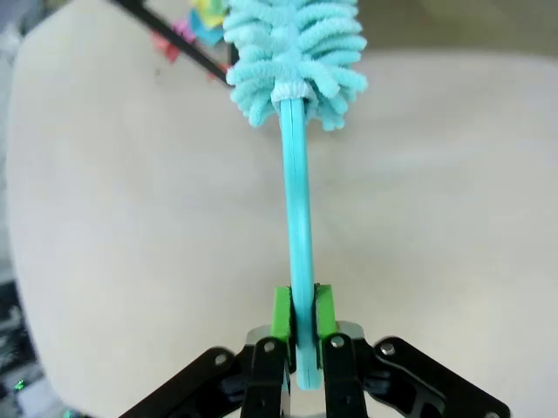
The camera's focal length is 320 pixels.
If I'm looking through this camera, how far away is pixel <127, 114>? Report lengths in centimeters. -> ~28.5 cm
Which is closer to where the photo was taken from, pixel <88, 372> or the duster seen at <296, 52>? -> the duster seen at <296, 52>
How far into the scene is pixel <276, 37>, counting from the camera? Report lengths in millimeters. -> ~124 mm
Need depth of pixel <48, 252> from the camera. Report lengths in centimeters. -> ~32.9 cm
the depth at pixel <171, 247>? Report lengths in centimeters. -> ~28.6 cm
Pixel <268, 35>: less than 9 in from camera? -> yes
